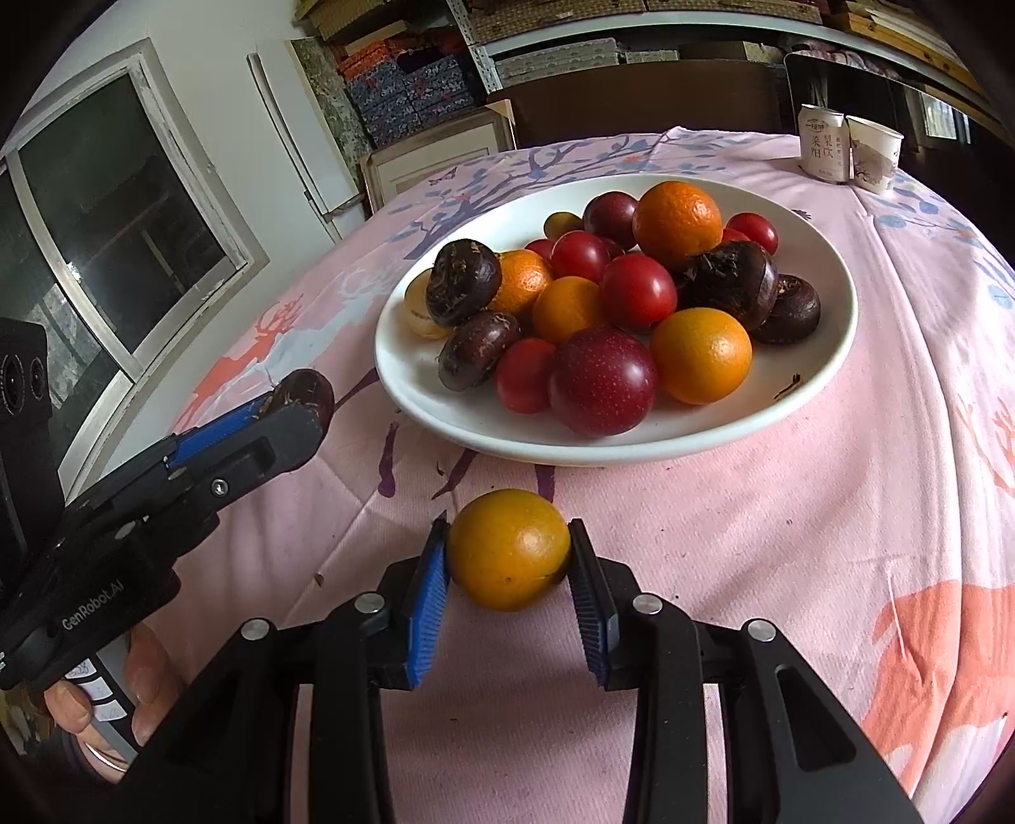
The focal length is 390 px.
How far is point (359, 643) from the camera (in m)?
0.065
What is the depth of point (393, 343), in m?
0.197
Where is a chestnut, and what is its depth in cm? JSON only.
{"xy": [308, 390], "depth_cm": 12.1}
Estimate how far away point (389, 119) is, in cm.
113.7
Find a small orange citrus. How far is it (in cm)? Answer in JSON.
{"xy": [509, 549], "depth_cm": 9.8}
